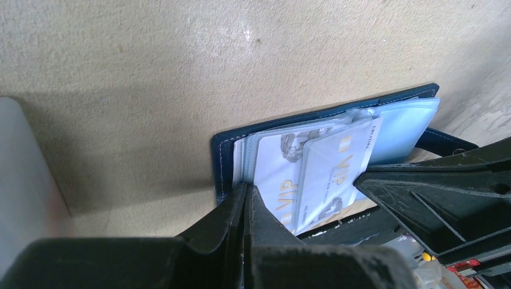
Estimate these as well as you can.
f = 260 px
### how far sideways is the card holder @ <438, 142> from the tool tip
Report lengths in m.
Right by 0.154m

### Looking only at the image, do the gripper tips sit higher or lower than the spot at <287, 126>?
Lower

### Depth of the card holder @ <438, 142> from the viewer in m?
0.208m

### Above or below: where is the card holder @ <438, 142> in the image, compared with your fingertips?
Above

